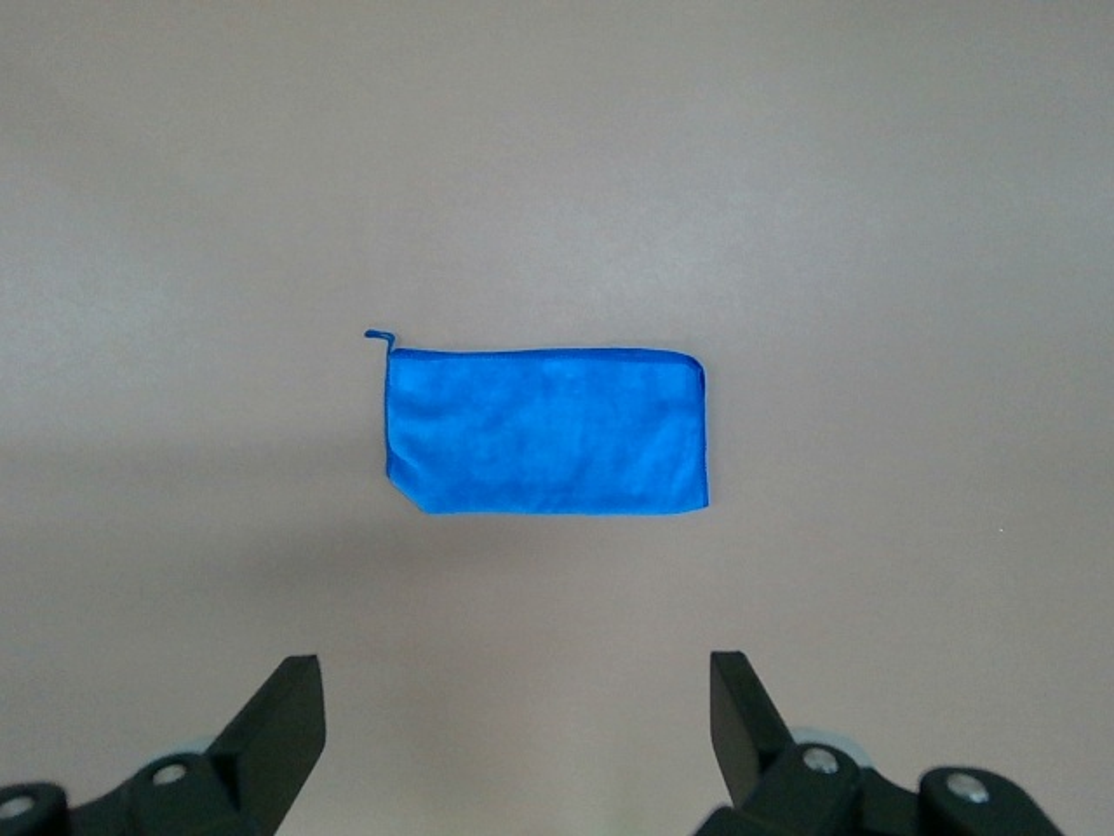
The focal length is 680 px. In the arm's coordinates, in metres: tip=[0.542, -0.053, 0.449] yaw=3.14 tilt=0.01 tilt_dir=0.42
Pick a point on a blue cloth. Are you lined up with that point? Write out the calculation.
Blue cloth: at (547, 431)
Spot straight below the gripper: (546, 429)
Error right in the image ≈ 0.000 m
Error up in the image ≈ -0.001 m
Image right, in the arm's axes = (cos(yaw), sin(yaw)) = (cos(3.14), sin(3.14)) = (-1.000, 0.002)
Image up, in the arm's axes = (-sin(yaw), cos(yaw)) = (-0.002, -1.000)
Move = error right × image right + error up × image up = 0.000 × (-1.000, 0.002) + (-0.001) × (-0.002, -1.000) = (0.000, 0.001) m
Target = tip + move = (0.542, -0.053) + (0.000, 0.001) = (0.542, -0.052) m
Distance to move = √(0.000² + 0.001²) = 0.001 m
Lined up (within 0.02 m)? 0.001 < 0.02, so yes
